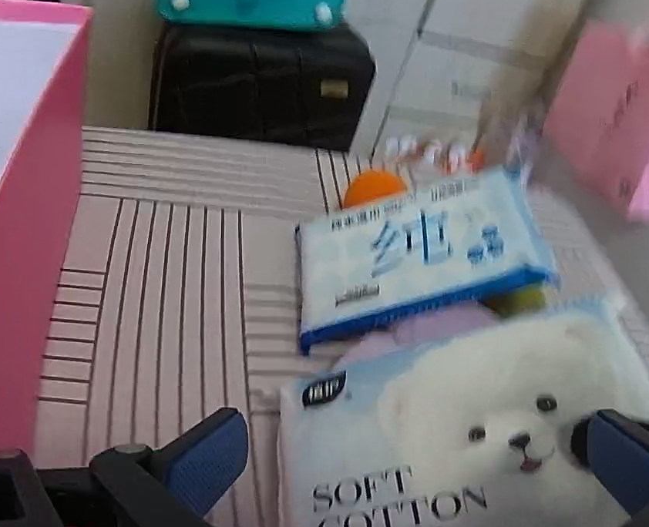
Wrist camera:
Please give distance of the spot at column 311, row 95 from the spot at column 265, row 156. Reply in plain English. Answer: In the real scene, the spot at column 311, row 95 and the spot at column 265, row 156 are separated by 54.5 cm, point to point.
Is it the spot at column 117, row 33 or the spot at column 538, row 172 that's farther from the camera? Reply in plain English. Answer: Checking the spot at column 117, row 33 against the spot at column 538, row 172, the farther from the camera turns out to be the spot at column 538, row 172.
Depth difference? the spot at column 265, row 156 vs. the spot at column 266, row 263. Reply in plain English. Answer: Compared with the spot at column 266, row 263, the spot at column 265, row 156 is farther from the lens by 7.4 cm.
Determine whether the spot at column 554, row 218 or the spot at column 311, row 95 is closer to the camera. Reply in plain English. Answer: Of the two, the spot at column 554, row 218 and the spot at column 311, row 95, the one nearest the camera is the spot at column 554, row 218.
